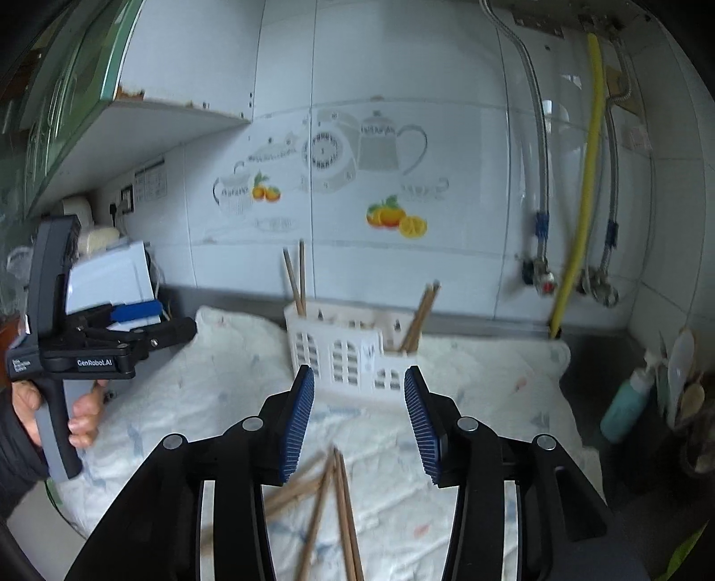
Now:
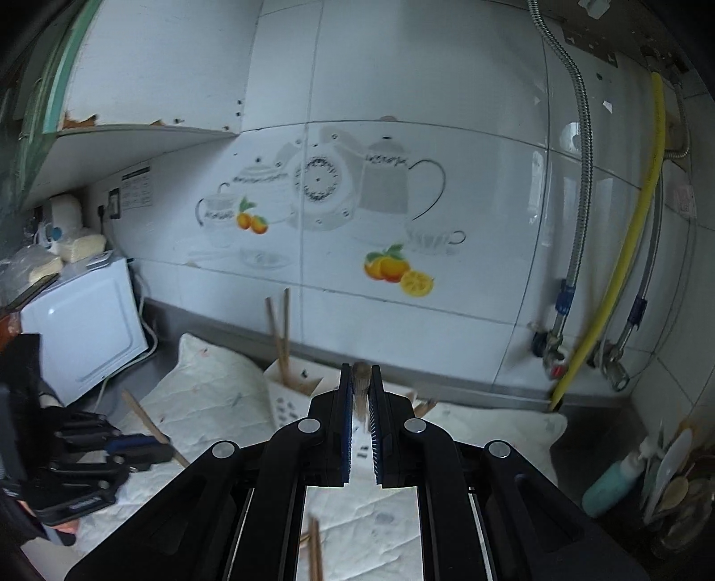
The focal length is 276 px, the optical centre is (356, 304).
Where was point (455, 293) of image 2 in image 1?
[446, 232]
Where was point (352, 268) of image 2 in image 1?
[356, 220]
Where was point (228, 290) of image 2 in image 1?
[244, 259]
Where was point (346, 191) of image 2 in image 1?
[348, 157]
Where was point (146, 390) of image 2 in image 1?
[163, 361]
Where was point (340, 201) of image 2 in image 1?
[343, 166]
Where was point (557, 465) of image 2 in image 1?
[567, 394]
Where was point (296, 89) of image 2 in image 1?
[299, 81]
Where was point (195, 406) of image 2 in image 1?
[214, 369]
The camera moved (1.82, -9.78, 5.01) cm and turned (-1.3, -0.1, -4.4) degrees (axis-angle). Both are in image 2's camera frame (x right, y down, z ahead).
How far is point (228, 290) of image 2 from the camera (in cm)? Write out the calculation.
In image 1: (244, 259)
Lens distortion: too large to triangulate
Estimated depth ≈ 48.1 cm
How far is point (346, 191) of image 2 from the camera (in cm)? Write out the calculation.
In image 1: (348, 157)
Lens distortion: too large to triangulate
Estimated depth ≈ 35.1 cm
